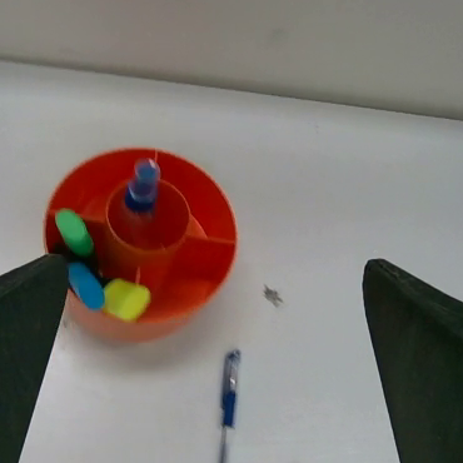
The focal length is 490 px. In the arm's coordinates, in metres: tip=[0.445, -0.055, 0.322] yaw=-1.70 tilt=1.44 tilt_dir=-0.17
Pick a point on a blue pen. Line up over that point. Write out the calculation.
Blue pen: pixel (233, 358)
Where the gripper would land: (115, 416)
Offset right in the picture ≈ 0.099 m
Offset up in the picture ≈ 0.054 m
Picture right, in the arm's axes = (cos(yaw), sin(yaw)) = (cos(-1.70), sin(-1.70)) = (-0.129, -0.992)
Picture up, in the arm's axes = (-sin(yaw), cos(yaw)) = (0.992, -0.129)
Move = offset right × picture right + offset up × picture up = 0.099 × (-0.129, -0.992) + 0.054 × (0.992, -0.129) = (0.041, -0.105) m
New position = tip + move = (0.445, -0.055) + (0.041, -0.105) = (0.486, -0.160) m
Length of the move = √(0.041² + (-0.105)²) = 0.113 m
Lined up already (within 0.02 m)? 0.113 ≥ 0.02, so no
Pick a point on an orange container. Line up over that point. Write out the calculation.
Orange container: pixel (200, 222)
Where the gripper would land: (115, 416)
Offset right in the picture ≈ 0.049 m
Offset up in the picture ≈ 0.155 m
Picture right, in the arm's axes = (cos(yaw), sin(yaw)) = (cos(-1.70), sin(-1.70)) = (-0.129, -0.992)
Picture up, in the arm's axes = (-sin(yaw), cos(yaw)) = (0.992, -0.129)
Move = offset right × picture right + offset up × picture up = 0.049 × (-0.129, -0.992) + 0.155 × (0.992, -0.129) = (0.147, -0.069) m
New position = tip + move = (0.445, -0.055) + (0.147, -0.069) = (0.592, -0.124) m
Length of the move = √(0.147² + (-0.069)²) = 0.162 m
Lined up already (within 0.02 m)? 0.162 ≥ 0.02, so no
